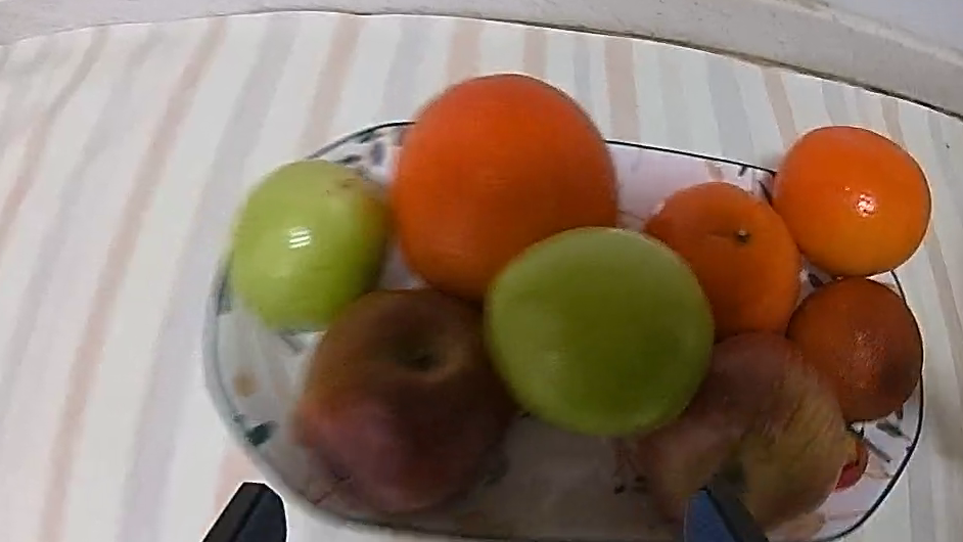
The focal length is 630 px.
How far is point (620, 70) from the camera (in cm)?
30.6
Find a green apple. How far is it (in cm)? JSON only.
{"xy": [599, 333], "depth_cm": 14.0}
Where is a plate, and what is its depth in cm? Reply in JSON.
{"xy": [554, 486], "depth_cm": 20.7}
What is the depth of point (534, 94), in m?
0.190
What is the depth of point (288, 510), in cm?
20.7
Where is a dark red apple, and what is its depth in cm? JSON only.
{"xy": [406, 408], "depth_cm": 15.7}
